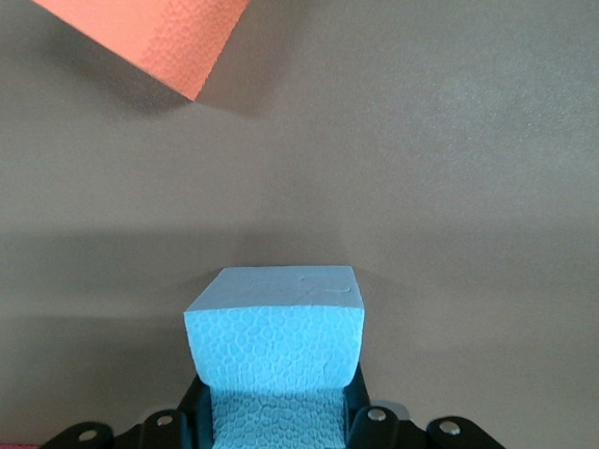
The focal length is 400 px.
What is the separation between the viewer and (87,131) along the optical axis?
191 mm

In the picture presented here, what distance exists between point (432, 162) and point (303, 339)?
0.105 m

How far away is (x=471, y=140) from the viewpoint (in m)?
0.181

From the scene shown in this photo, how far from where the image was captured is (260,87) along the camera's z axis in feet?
0.605

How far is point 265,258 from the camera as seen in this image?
0.633 ft

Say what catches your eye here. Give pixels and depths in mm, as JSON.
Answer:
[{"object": "orange block", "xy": [149, 26], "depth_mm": 126}, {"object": "light blue block", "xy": [277, 342], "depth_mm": 126}]

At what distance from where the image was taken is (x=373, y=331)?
19.3cm

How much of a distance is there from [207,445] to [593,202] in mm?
191

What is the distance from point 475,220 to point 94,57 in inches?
7.54

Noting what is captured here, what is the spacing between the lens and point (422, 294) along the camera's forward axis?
19.0cm

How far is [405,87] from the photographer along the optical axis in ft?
0.593

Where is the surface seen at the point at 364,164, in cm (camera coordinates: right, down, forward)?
(3.0, -2.7, 18.5)

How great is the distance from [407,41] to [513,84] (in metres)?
0.051

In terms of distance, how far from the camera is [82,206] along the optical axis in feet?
0.643

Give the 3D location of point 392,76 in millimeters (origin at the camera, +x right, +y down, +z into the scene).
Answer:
(42, -66, 181)

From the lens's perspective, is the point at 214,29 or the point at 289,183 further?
the point at 289,183

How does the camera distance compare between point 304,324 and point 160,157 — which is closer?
point 304,324

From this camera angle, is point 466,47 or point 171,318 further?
point 171,318
